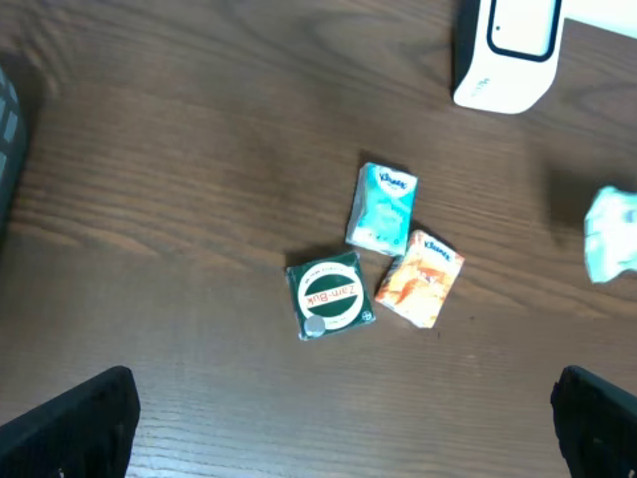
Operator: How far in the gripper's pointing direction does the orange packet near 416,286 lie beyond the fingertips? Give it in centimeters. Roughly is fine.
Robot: 25 centimeters in the pointing direction.
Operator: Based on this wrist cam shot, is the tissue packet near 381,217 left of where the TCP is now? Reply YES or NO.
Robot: NO.
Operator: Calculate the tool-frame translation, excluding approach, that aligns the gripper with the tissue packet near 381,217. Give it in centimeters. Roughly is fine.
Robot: Go 3 centimeters right and 7 centimeters down.
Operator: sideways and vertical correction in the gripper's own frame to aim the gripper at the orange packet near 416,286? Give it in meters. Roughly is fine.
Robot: Move 0.06 meters right and 0.13 meters down.
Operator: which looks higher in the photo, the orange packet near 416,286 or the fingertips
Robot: In the photo, the orange packet near 416,286 appears higher than the fingertips.
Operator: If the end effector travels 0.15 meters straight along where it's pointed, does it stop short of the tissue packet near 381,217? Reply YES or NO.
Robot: YES.
